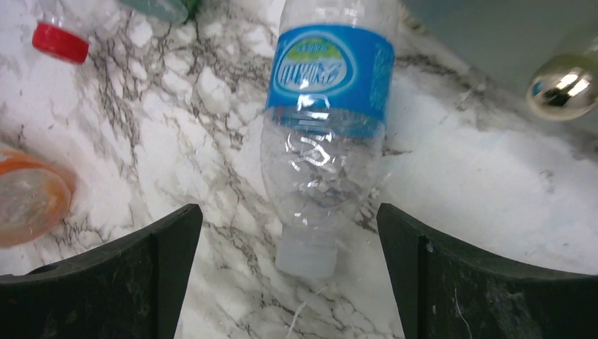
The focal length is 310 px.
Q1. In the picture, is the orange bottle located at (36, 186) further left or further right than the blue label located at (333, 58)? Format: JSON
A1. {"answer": "left"}

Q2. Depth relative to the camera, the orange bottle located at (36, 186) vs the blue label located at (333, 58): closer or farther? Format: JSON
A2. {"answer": "farther"}

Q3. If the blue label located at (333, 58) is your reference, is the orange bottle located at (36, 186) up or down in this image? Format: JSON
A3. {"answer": "down"}

